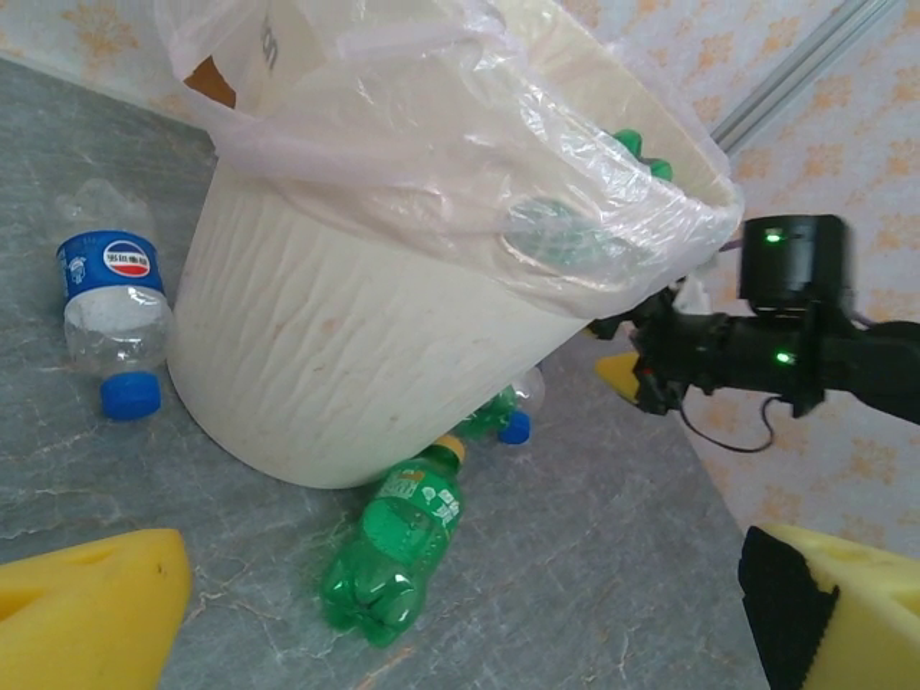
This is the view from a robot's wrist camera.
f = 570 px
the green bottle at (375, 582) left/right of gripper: left
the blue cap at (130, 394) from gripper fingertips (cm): 29.7
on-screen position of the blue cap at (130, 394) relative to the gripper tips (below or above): above
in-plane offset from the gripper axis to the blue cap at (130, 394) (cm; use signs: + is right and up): [-19.1, -9.4]
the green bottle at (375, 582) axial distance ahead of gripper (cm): 15.8
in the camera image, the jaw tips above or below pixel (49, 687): above
